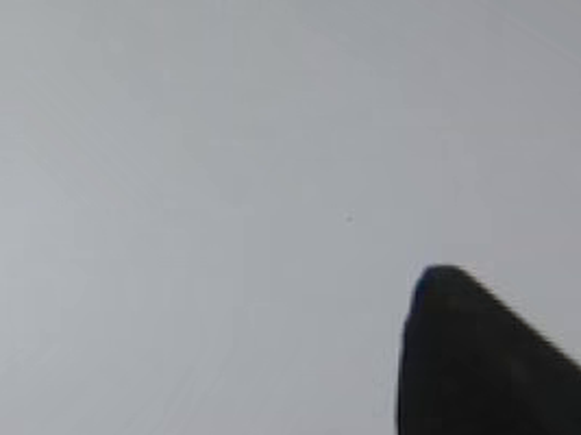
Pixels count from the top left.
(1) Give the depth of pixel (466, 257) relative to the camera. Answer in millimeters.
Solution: That's 373 millimeters.
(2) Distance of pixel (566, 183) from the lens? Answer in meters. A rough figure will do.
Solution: Pixel (566, 183) sits about 0.39 meters away.
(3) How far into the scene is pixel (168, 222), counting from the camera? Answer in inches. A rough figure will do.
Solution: Somewhere near 14 inches.
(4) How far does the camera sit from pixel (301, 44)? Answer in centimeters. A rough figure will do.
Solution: Roughly 40 centimeters from the viewpoint.
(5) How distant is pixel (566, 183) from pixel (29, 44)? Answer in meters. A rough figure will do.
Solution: 0.20 meters
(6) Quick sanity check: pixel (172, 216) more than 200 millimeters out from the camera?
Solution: Yes
